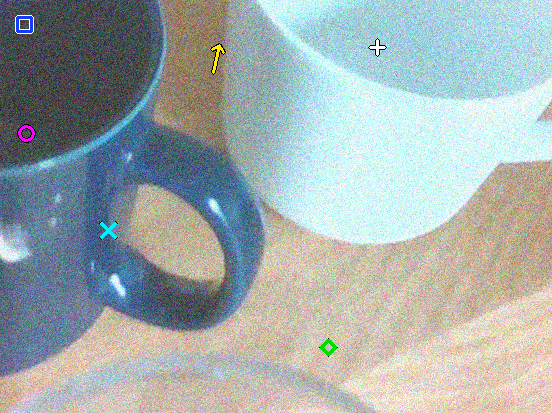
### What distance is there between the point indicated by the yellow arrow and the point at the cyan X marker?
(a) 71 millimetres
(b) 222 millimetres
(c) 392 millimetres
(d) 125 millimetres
d

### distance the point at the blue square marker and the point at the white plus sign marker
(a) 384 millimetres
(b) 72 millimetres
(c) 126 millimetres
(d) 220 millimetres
c

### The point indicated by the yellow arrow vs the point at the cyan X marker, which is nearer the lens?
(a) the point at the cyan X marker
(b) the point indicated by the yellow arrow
a

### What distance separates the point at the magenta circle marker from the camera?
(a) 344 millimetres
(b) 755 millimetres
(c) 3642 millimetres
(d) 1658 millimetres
a

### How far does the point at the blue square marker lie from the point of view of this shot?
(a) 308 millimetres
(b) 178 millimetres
a

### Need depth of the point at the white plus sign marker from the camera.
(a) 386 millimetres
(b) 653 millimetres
a

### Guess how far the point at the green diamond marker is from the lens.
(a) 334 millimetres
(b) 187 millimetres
a

